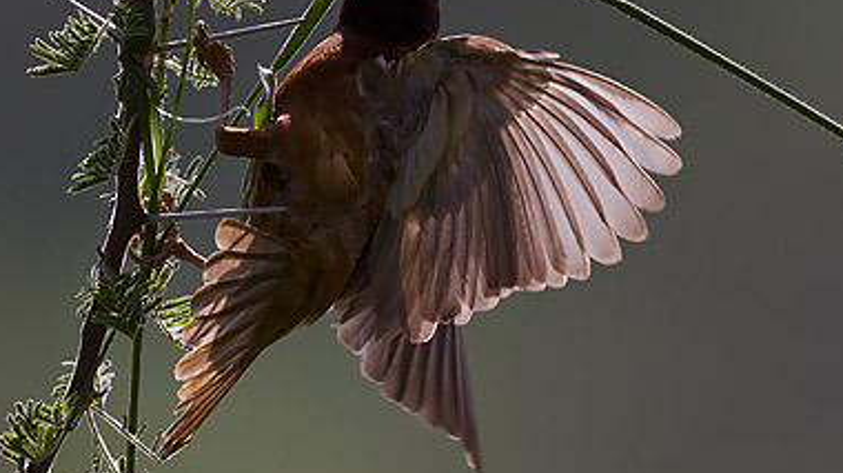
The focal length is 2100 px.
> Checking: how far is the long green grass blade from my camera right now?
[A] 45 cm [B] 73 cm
[A] 45 cm
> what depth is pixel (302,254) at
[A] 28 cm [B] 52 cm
[B] 52 cm
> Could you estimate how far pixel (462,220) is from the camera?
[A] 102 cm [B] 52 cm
[B] 52 cm
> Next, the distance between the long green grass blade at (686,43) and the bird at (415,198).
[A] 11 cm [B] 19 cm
[A] 11 cm
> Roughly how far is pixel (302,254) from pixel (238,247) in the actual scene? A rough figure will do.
2 cm
